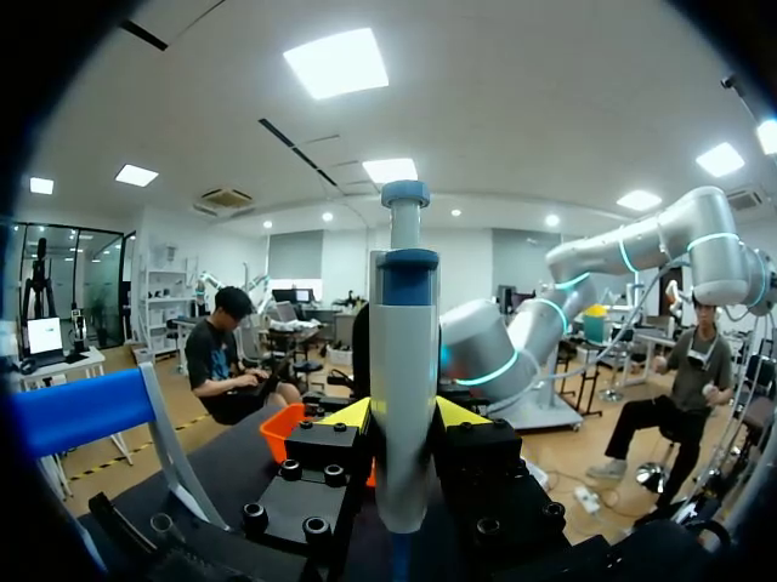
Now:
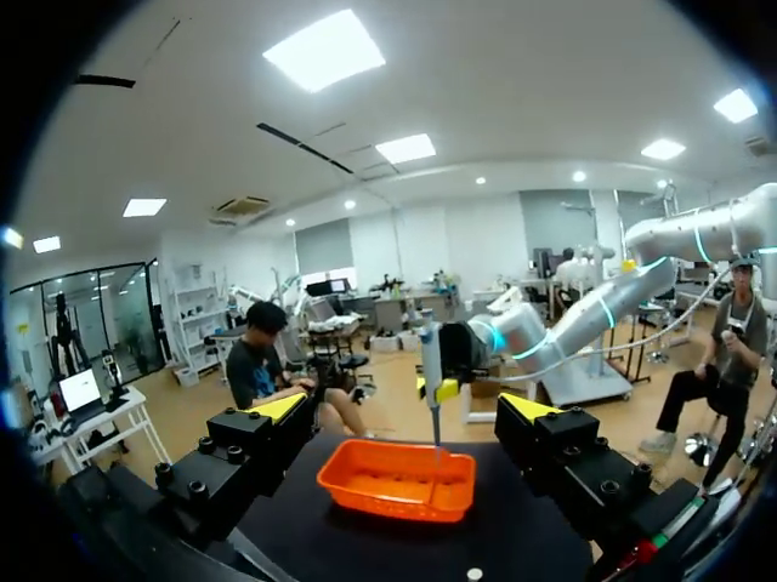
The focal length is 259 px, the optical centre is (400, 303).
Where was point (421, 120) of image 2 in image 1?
[411, 143]
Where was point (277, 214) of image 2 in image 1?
[257, 212]
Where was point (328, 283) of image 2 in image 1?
[293, 291]
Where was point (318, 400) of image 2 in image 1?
[269, 390]
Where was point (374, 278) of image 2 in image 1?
[339, 293]
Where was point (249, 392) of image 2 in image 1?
[204, 371]
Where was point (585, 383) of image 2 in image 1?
[534, 413]
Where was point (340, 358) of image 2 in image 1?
[295, 362]
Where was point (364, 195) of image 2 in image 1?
[343, 210]
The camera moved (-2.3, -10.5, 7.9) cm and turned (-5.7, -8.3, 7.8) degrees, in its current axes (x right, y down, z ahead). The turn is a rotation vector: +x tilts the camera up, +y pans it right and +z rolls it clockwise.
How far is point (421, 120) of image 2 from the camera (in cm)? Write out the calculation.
Match in image 1: (411, 143)
Lens distortion: too large to triangulate
Estimated depth ≈ 202.4 cm
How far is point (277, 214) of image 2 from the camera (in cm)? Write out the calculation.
Match in image 1: (257, 212)
Lens distortion: too large to triangulate
Estimated depth ≈ 395.2 cm
